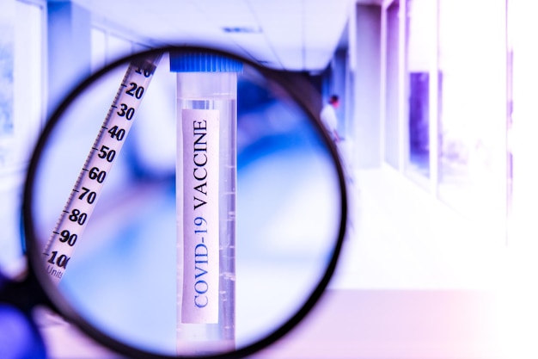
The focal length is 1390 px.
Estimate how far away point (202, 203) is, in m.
0.402
